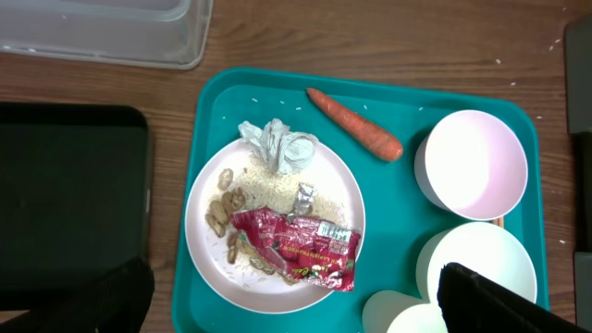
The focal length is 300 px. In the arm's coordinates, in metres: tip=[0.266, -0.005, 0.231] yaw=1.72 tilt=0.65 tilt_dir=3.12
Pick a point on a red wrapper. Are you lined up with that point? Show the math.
Red wrapper: at (307, 246)
Where the gripper would land if lowered vertically: (268, 239)
Error right in the picture ≈ 0.040 m
Error up in the picture ≈ -0.006 m
Picture right, in the arm's axes = (cos(yaw), sin(yaw)) = (cos(1.72), sin(1.72)) = (-0.149, 0.989)
Picture up, in the arm's axes = (-sin(yaw), cos(yaw)) = (-0.989, -0.149)
Move = error right × picture right + error up × picture up = 0.040 × (-0.149, 0.989) + (-0.006) × (-0.989, -0.149) = (0.000, 0.040) m
Goal = tip + move = (0.266, -0.005) + (0.000, 0.040) = (0.266, 0.035) m
Length of the move = √(0.000² + 0.040²) = 0.040 m
Lined up (within 0.02 m)? 0.040 ≥ 0.02, so no
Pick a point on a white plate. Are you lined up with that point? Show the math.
White plate: at (260, 292)
Where the gripper would land if lowered vertically: (268, 239)
Error right in the picture ≈ -0.005 m
Error up in the picture ≈ -0.055 m
Picture right, in the arm's axes = (cos(yaw), sin(yaw)) = (cos(1.72), sin(1.72)) = (-0.149, 0.989)
Picture up, in the arm's axes = (-sin(yaw), cos(yaw)) = (-0.989, -0.149)
Move = error right × picture right + error up × picture up = -0.005 × (-0.149, 0.989) + (-0.055) × (-0.989, -0.149) = (0.055, 0.003) m
Goal = tip + move = (0.266, -0.005) + (0.055, 0.003) = (0.321, -0.002) m
Length of the move = √(0.055² + 0.003²) = 0.055 m
Lined up (within 0.02 m)? 0.055 ≥ 0.02, so no
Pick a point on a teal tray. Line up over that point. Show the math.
Teal tray: at (405, 220)
Where the gripper would land if lowered vertically: (268, 239)
Error right in the picture ≈ 0.160 m
Error up in the picture ≈ 0.020 m
Picture right, in the arm's axes = (cos(yaw), sin(yaw)) = (cos(1.72), sin(1.72)) = (-0.149, 0.989)
Picture up, in the arm's axes = (-sin(yaw), cos(yaw)) = (-0.989, -0.149)
Move = error right × picture right + error up × picture up = 0.160 × (-0.149, 0.989) + 0.020 × (-0.989, -0.149) = (-0.044, 0.155) m
Goal = tip + move = (0.266, -0.005) + (-0.044, 0.155) = (0.222, 0.150) m
Length of the move = √((-0.044)² + 0.155²) = 0.161 m
Lined up to begin with (within 0.02 m)? 0.161 ≥ 0.02, so no
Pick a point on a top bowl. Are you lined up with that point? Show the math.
Top bowl: at (472, 166)
Where the gripper would land if lowered vertically: (268, 239)
Error right in the picture ≈ 0.246 m
Error up in the picture ≈ 0.085 m
Picture right, in the arm's axes = (cos(yaw), sin(yaw)) = (cos(1.72), sin(1.72)) = (-0.149, 0.989)
Picture up, in the arm's axes = (-sin(yaw), cos(yaw)) = (-0.989, -0.149)
Move = error right × picture right + error up × picture up = 0.246 × (-0.149, 0.989) + 0.085 × (-0.989, -0.149) = (-0.121, 0.231) m
Goal = tip + move = (0.266, -0.005) + (-0.121, 0.231) = (0.145, 0.226) m
Length of the move = √((-0.121)² + 0.231²) = 0.261 m
Lined up (within 0.02 m)? 0.261 ≥ 0.02, so no
